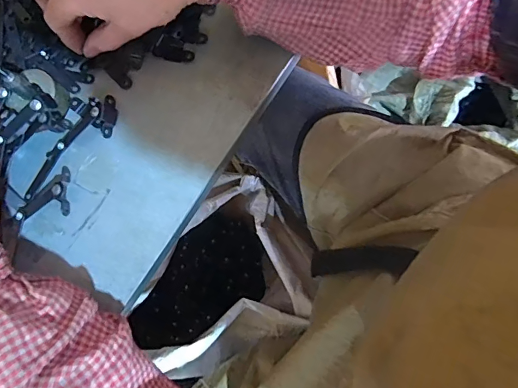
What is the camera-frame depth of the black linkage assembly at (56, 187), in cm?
32.9
